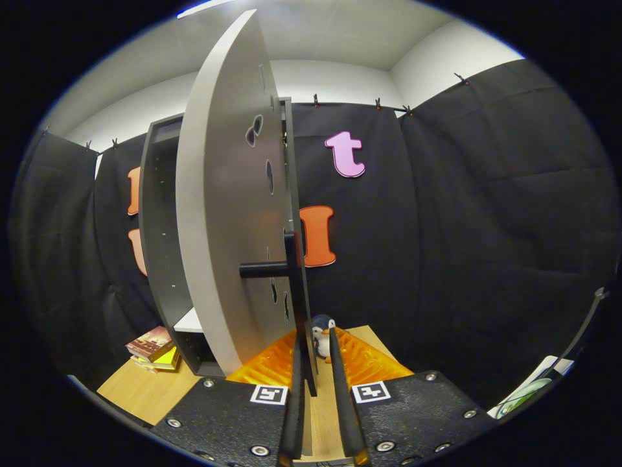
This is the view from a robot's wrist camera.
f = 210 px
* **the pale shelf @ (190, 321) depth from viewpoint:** 45.8 centimeters.
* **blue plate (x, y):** Not in this picture.
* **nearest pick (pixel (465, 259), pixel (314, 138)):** Pixel (465, 259).
